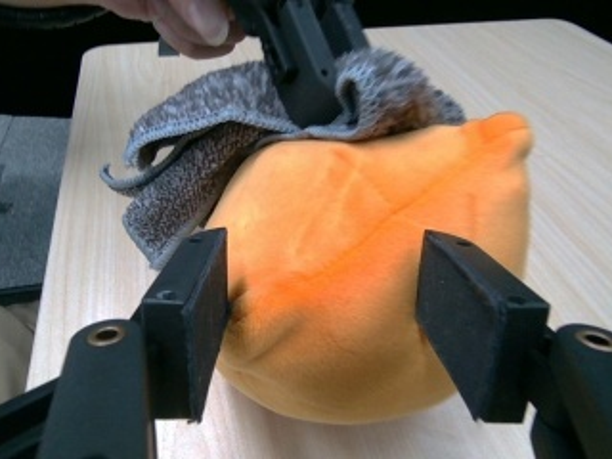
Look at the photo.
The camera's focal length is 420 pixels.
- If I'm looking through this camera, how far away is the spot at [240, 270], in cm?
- ~10.8 cm.
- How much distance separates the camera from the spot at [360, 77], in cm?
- ~12.7 cm.
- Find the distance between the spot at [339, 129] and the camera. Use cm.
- ~13.8 cm.
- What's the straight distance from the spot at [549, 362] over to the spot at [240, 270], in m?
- ~0.070 m.
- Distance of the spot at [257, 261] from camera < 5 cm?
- No.
